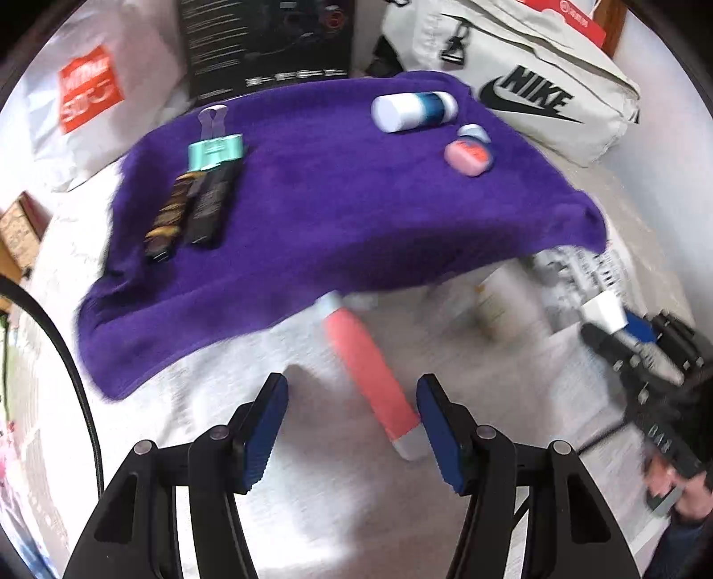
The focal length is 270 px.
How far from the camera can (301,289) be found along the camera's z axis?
0.387ft

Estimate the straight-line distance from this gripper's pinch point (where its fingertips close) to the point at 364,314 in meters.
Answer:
0.035

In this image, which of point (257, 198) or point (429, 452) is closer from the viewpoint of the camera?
point (429, 452)

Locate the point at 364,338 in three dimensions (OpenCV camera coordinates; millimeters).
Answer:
(6, 14, 127)

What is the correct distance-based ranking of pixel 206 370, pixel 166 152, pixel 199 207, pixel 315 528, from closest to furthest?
pixel 315 528 < pixel 206 370 < pixel 199 207 < pixel 166 152

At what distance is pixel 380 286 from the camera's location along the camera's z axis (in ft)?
0.445

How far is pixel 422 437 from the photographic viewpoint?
0.368 feet

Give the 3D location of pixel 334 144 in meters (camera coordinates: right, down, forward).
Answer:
(-0.015, -0.134, 0.194)

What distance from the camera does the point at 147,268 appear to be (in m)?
0.132

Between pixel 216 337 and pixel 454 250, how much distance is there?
5.01 inches

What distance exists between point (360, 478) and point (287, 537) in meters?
0.048

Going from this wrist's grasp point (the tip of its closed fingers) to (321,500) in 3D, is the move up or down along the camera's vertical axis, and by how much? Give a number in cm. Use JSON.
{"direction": "down", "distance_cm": 5.3}

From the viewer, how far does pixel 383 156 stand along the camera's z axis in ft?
0.623

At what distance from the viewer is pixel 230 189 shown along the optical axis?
0.525 ft

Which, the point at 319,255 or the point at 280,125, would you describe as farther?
the point at 280,125

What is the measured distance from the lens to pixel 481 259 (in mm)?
148

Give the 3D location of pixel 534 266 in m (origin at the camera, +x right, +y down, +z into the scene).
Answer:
(0.131, -0.031, 0.164)

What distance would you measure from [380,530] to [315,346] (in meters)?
0.098

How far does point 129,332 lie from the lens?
9.6cm

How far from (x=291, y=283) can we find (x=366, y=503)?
10.6cm

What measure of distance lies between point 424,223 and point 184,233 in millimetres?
157

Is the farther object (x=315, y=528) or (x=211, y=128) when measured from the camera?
(x=211, y=128)

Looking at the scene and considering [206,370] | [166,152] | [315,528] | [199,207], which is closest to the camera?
[315,528]

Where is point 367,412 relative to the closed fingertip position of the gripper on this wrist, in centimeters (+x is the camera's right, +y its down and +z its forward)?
(0.7, 1.4, -0.7)

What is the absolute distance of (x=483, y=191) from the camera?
0.599 feet

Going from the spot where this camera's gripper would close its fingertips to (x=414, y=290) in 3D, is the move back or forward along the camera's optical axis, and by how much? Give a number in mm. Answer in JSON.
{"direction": "forward", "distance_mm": 19}

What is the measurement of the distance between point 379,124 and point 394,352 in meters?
0.201
